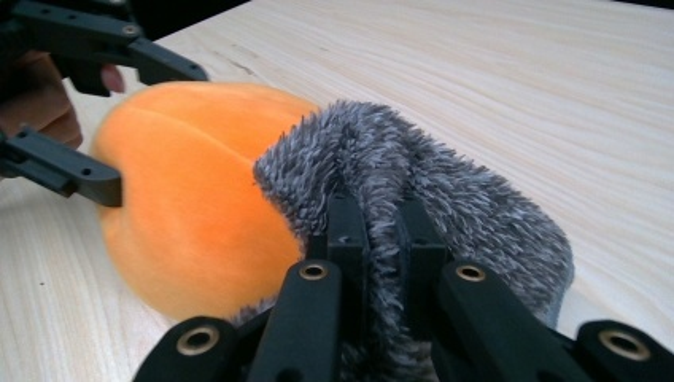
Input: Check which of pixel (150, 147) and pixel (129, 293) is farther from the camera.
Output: pixel (129, 293)
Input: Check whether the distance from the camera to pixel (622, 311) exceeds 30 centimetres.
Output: No
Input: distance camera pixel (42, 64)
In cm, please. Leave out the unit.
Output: 17.7
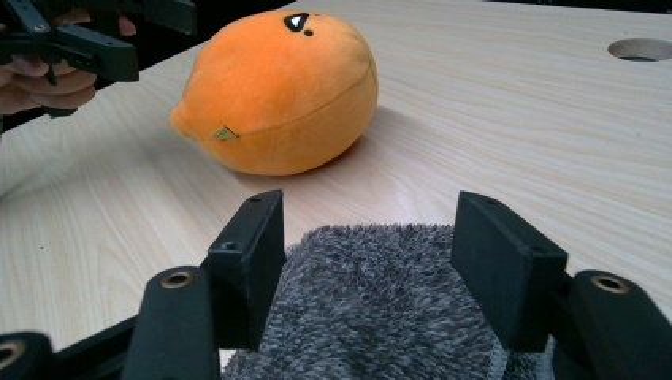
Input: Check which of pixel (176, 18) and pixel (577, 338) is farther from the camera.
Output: pixel (176, 18)
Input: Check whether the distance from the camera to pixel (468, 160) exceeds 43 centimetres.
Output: No
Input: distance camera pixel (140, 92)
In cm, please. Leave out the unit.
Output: 47.8
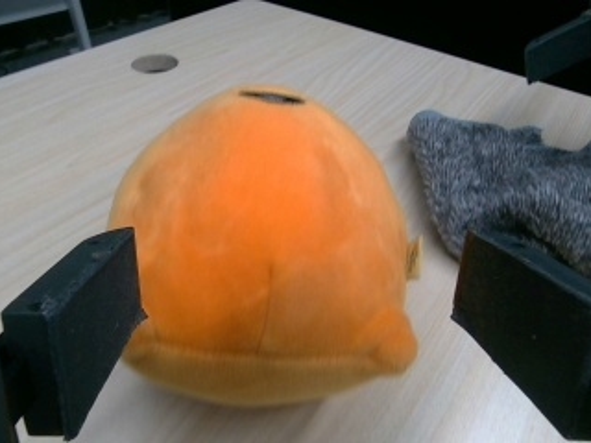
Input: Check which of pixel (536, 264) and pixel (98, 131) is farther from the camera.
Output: pixel (98, 131)
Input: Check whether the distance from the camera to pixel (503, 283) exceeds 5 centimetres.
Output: Yes
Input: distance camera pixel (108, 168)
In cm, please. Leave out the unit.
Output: 28.6
